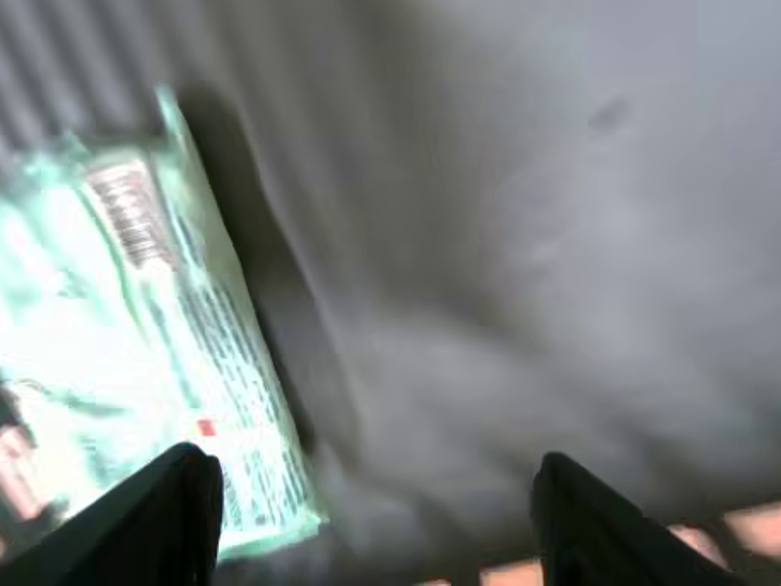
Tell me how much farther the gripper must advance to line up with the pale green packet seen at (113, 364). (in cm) 4.5 centimetres
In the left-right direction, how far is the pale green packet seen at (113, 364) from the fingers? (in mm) 64 millimetres to the left
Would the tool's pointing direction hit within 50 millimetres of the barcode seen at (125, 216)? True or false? false
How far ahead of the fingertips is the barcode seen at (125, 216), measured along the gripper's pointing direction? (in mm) 51 millimetres
